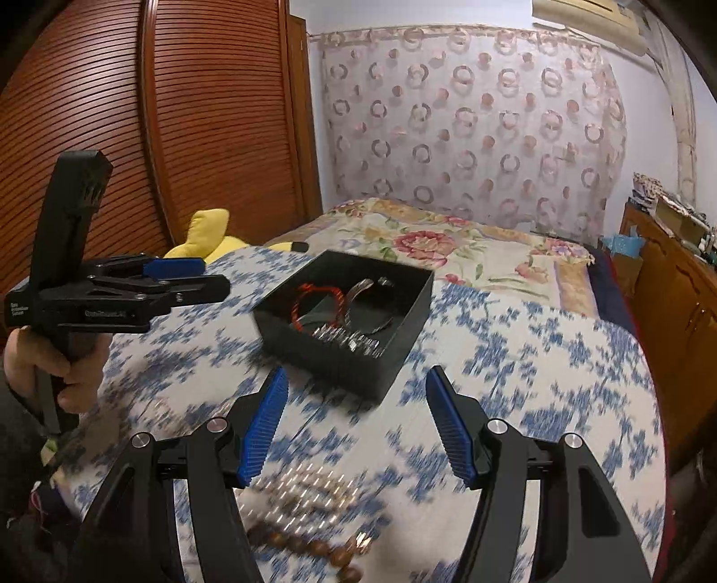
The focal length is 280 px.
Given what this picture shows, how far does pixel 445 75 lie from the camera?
1.35 m

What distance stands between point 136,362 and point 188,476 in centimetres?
31.1

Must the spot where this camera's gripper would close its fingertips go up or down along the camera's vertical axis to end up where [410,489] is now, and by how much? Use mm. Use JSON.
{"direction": "down", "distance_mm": 89}

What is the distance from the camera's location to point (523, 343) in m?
0.25

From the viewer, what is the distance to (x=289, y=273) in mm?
399

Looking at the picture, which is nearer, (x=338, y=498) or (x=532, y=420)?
(x=338, y=498)

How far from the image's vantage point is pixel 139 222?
0.66 meters

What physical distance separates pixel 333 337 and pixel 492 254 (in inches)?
38.50

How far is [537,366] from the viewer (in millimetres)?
222

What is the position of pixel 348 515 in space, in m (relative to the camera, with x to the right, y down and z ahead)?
(-0.005, 0.138, 0.140)

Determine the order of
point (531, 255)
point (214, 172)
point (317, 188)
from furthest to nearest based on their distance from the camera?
point (317, 188) → point (531, 255) → point (214, 172)

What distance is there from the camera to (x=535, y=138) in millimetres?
1325

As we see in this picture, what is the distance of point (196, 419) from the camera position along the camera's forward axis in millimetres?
202

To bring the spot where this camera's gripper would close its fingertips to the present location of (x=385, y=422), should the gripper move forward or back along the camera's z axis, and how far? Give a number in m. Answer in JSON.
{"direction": "forward", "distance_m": 0.070}

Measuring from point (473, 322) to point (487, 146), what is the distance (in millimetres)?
1838

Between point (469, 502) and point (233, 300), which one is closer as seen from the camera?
point (469, 502)

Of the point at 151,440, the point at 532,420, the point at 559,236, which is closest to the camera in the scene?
the point at 151,440

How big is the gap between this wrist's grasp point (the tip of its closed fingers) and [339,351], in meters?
0.07

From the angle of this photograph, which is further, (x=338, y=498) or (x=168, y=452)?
(x=338, y=498)

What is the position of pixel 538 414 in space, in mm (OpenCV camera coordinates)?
(152, 94, 182)

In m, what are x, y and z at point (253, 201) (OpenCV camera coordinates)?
(-0.444, -0.435, 1.071)

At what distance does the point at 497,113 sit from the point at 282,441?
2074 mm

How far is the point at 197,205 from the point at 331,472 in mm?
976

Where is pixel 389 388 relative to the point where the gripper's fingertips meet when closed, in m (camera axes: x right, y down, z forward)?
(0.026, 0.035, 0.095)

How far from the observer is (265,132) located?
39.36 inches

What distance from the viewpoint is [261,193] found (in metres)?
1.10

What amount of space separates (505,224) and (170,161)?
205.6 centimetres
